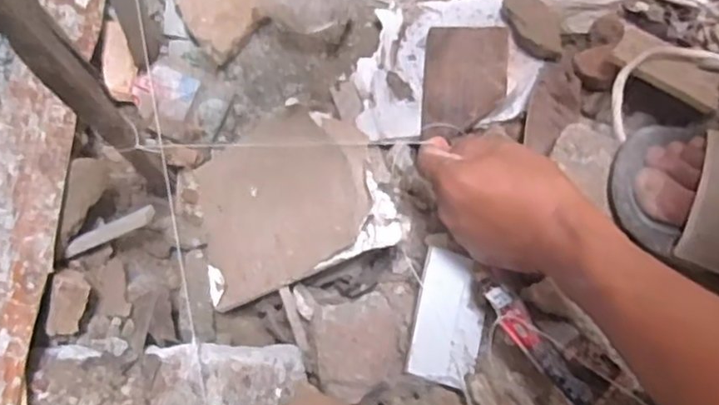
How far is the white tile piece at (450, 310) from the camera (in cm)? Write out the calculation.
Opposite edges: (461, 255), (436, 384)
True size ≈ 9.1 cm
Size in the image = sqrt((461 - 436)^2 + (384 - 255)^2) = 131 px
Focal length ≈ 660 px
Depth = focal length * true size / size in the image = 660 * 9.1 / 131 = 45.8 cm
